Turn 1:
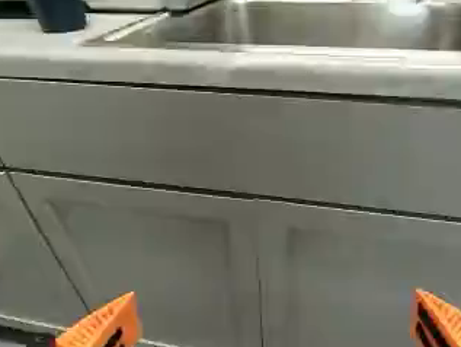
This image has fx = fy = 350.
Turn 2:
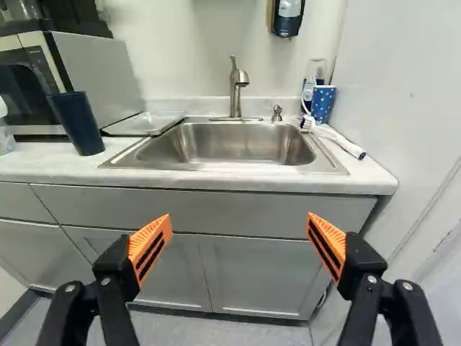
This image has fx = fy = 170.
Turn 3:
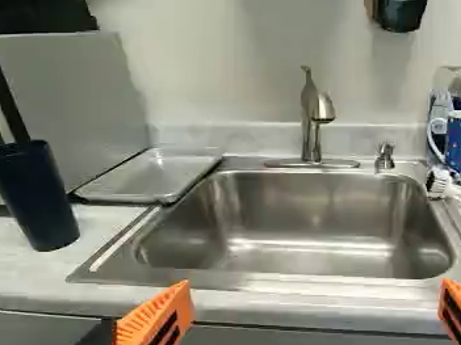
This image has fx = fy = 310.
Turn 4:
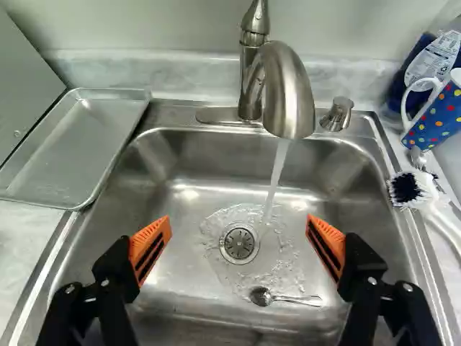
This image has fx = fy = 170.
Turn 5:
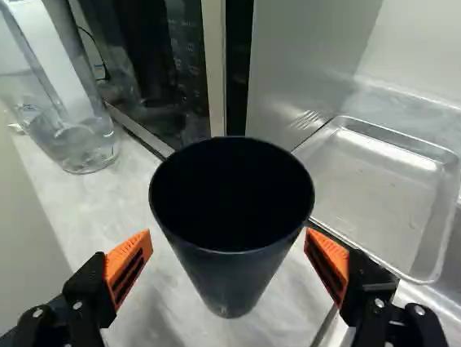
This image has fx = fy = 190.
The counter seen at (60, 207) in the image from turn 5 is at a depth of 300 mm.
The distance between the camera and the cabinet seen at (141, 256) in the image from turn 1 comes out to 701 mm.
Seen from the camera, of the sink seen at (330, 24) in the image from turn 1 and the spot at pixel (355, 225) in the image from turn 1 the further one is the sink seen at (330, 24) in the image from turn 1.
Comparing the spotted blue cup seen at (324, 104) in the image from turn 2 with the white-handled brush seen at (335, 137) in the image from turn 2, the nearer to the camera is the white-handled brush.
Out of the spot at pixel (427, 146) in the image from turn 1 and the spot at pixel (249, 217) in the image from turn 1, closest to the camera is the spot at pixel (427, 146) in the image from turn 1.
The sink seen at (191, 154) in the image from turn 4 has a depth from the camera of 470 mm.
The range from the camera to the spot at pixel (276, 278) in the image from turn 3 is 434 mm.
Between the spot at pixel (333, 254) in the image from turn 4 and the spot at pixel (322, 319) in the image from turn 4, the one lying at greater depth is the spot at pixel (322, 319) in the image from turn 4.
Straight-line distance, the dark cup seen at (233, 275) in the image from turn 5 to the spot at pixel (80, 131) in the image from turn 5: 345 mm.
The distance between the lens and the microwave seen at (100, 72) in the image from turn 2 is 616 mm.
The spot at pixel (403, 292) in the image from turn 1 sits 549 mm from the camera.
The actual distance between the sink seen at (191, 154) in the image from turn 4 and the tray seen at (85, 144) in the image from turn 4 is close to 232 mm.
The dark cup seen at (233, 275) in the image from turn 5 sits 94 mm from the camera.
